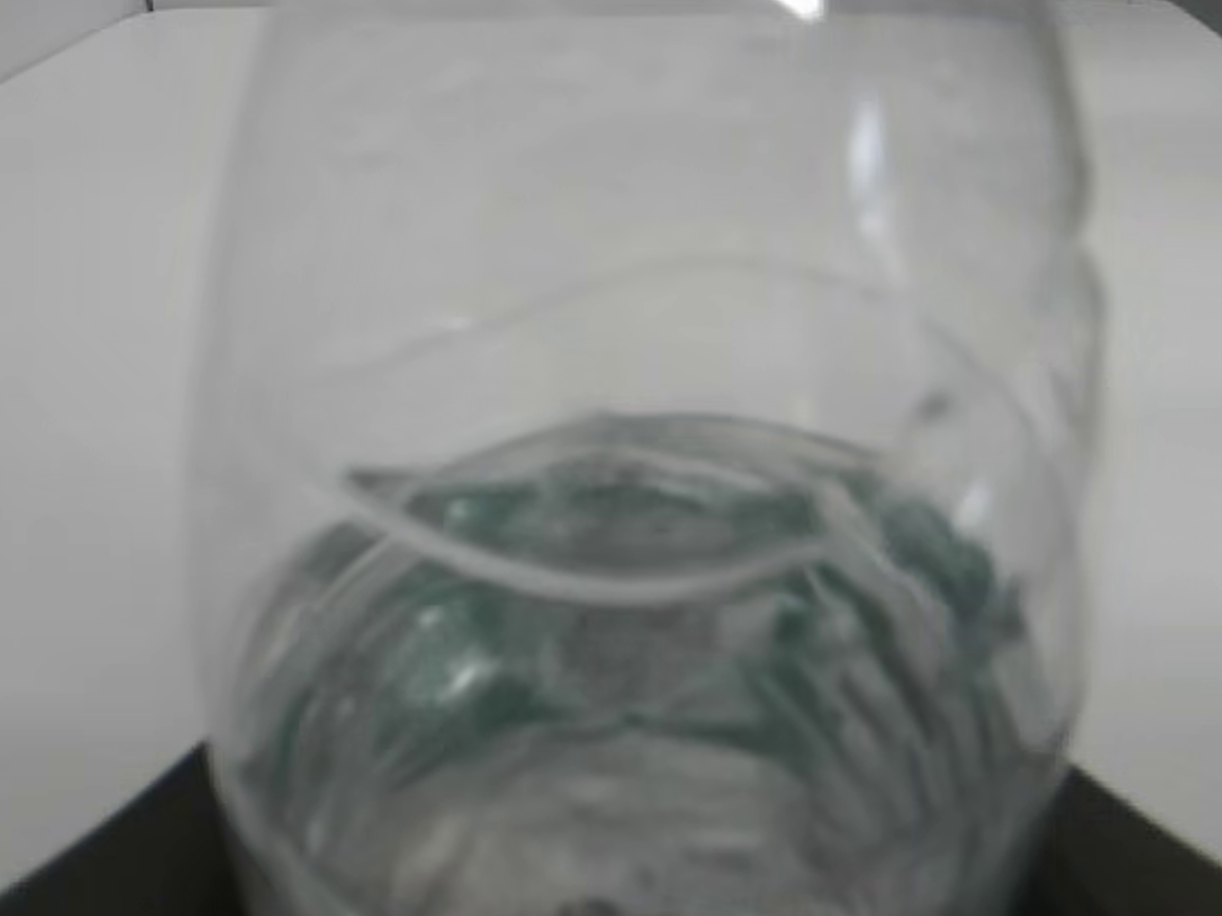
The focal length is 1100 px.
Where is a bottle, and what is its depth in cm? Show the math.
Pixel: (649, 385)
Opposite edges: (196, 425), (1092, 425)
Span in pixels = 1092 - 196 = 896 px
True span ≈ 21.9 cm
Distance from the camera = focal length · true span / span in pixels = 1100 · 21.9 / 896 = 26.9 cm
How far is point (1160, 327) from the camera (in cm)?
30.9
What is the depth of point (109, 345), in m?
0.31
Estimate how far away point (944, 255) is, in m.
0.34
